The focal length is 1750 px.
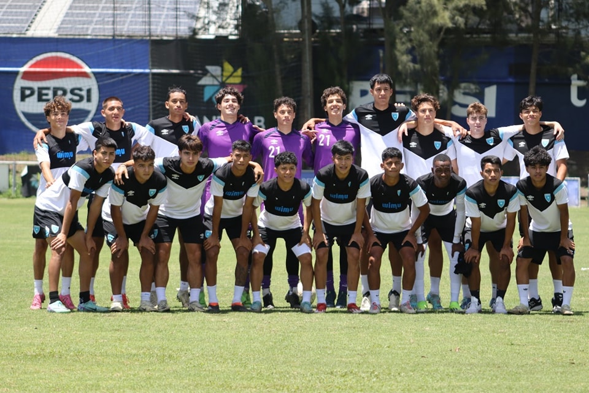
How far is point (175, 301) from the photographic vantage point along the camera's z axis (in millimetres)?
18562

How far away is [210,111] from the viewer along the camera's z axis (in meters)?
59.1

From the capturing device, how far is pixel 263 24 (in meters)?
59.0

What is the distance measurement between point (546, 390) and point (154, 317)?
584 centimetres

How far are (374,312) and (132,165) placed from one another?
2.67 metres

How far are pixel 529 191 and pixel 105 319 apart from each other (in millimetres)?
4336

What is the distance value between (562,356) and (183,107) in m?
6.92

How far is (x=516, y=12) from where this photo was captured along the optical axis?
63312 mm

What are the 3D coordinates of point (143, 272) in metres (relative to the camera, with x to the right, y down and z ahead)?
(-1.43, 0.72, 16.55)

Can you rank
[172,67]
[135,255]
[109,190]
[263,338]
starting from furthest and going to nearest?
1. [172,67]
2. [135,255]
3. [109,190]
4. [263,338]

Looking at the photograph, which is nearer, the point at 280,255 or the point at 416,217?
the point at 416,217

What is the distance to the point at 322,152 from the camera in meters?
18.5

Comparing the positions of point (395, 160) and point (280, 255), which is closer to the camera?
point (395, 160)

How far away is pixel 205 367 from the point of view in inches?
449

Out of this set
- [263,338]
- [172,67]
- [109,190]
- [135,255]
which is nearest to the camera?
[263,338]

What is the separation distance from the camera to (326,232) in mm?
17250

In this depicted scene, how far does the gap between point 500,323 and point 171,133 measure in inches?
186

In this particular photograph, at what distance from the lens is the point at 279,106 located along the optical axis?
58.5 ft

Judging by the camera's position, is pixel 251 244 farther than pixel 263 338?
Yes

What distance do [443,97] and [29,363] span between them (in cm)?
5204

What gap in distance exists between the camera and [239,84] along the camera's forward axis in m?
59.8

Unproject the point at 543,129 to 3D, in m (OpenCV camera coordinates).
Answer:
(2.51, -0.68, 17.64)

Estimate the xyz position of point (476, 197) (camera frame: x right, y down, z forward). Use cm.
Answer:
(175, 1, 1684)
